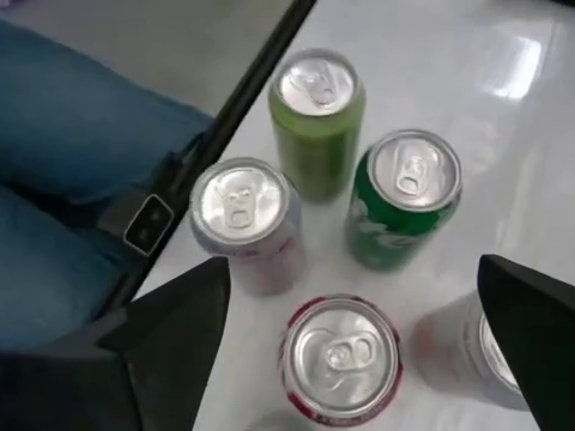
From the end effector fingertips to the red can at x=340, y=359 it is 9.4 cm.
Between the lighter green can at x=319, y=121 and the silver-topped can at x=246, y=226, the end effector is closest to the silver-topped can.
